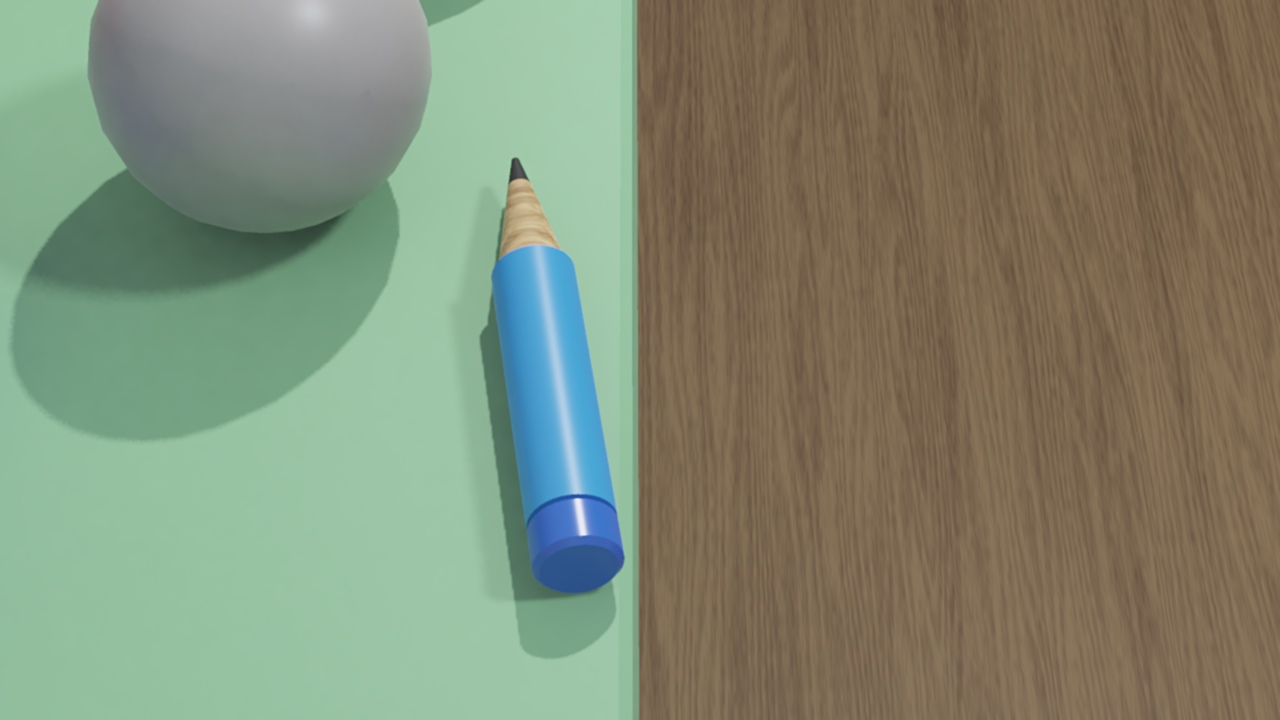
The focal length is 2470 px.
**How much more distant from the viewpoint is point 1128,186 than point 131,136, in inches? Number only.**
35.3

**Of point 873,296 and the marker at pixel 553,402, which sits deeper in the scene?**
point 873,296

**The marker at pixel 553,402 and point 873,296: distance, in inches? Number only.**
34.6

